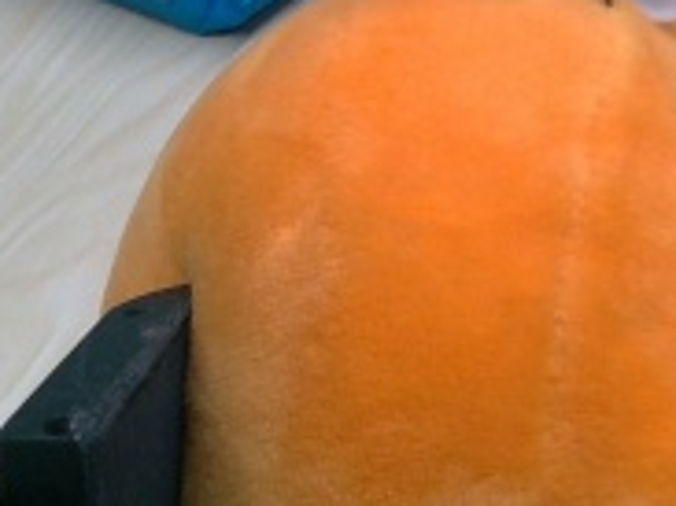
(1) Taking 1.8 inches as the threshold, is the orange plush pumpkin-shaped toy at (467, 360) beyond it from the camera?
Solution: yes
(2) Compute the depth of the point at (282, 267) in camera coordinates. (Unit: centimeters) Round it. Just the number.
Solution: 8
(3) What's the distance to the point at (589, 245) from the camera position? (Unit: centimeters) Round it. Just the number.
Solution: 7
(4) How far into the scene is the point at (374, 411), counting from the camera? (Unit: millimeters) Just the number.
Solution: 73
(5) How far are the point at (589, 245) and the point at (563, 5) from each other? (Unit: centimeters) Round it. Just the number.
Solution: 3
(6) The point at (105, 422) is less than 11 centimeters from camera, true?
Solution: yes
